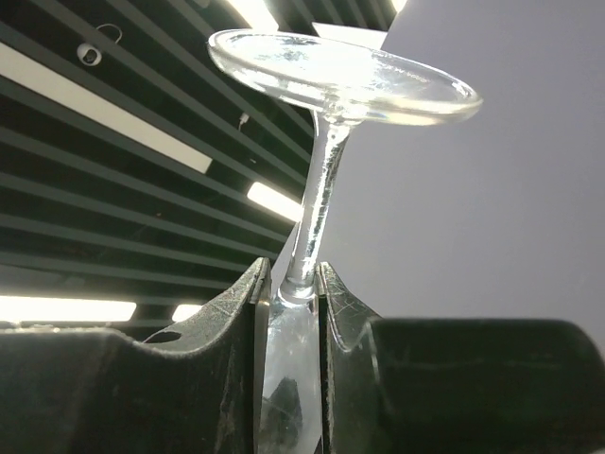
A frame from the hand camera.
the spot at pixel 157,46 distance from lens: 60 inches
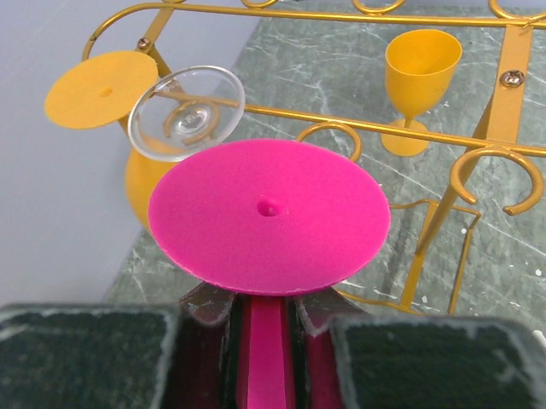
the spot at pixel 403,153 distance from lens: 21 inches
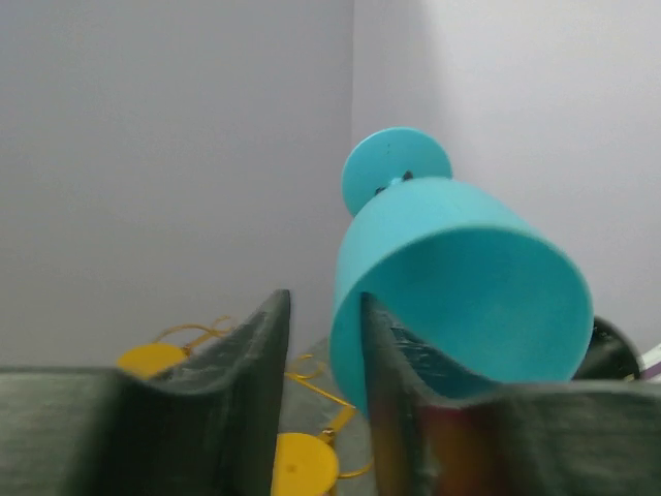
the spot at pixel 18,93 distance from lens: 19 inches
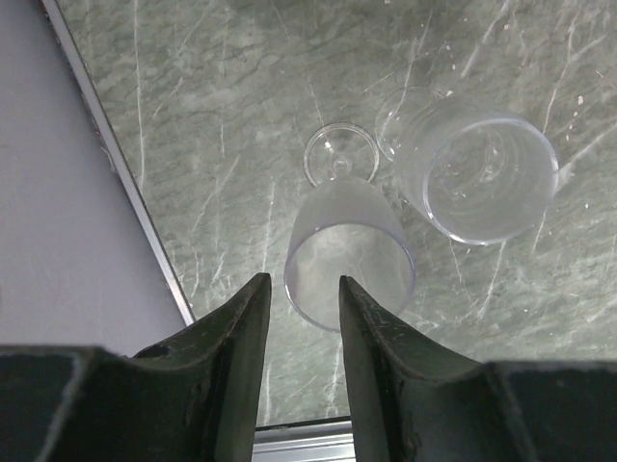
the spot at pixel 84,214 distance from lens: 13 inches
